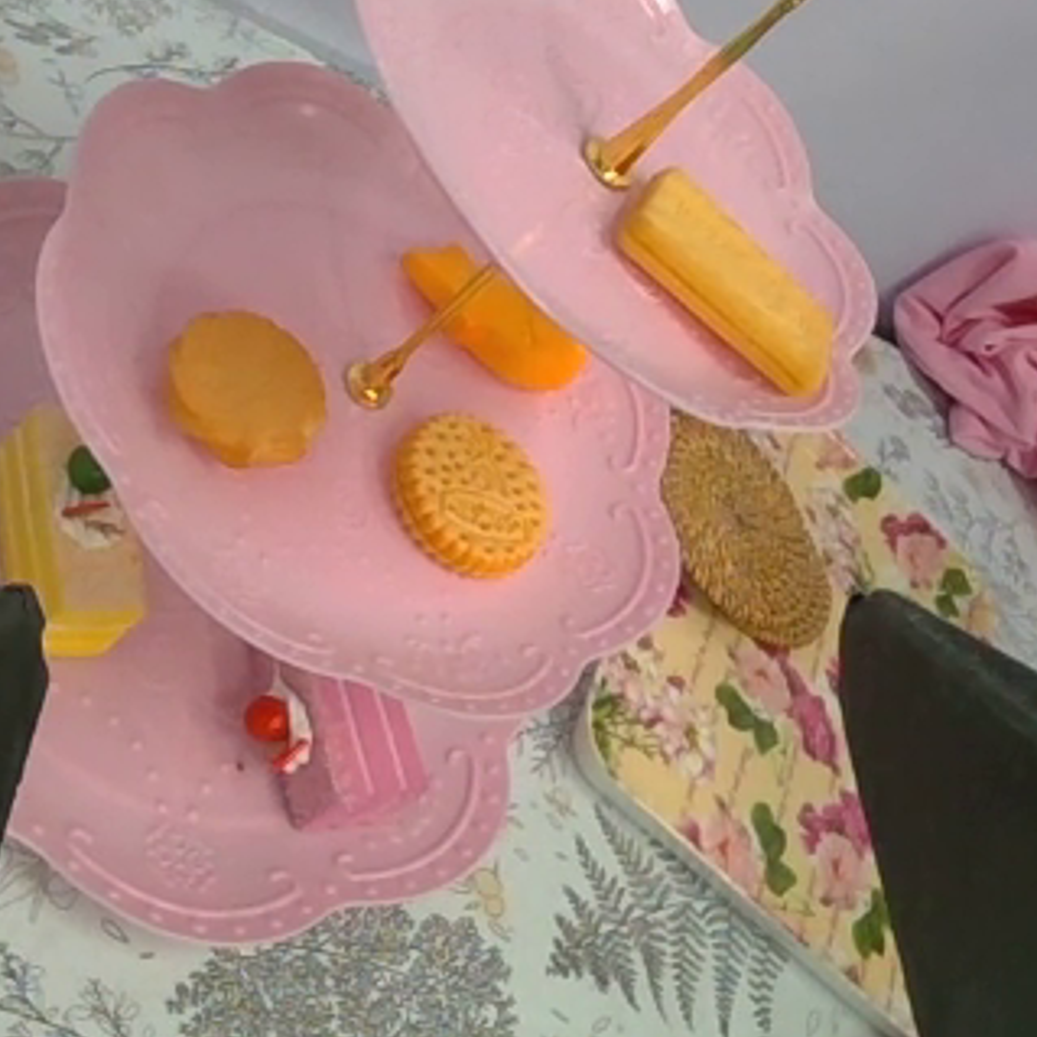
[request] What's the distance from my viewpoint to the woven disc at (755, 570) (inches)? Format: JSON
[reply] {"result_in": 24.5}
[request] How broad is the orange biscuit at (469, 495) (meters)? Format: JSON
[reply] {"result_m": 0.047}
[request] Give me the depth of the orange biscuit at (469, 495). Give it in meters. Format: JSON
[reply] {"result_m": 0.375}
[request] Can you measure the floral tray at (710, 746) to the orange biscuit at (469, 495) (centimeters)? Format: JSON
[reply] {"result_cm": 23.7}
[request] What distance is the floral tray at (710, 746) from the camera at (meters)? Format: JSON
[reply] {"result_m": 0.561}
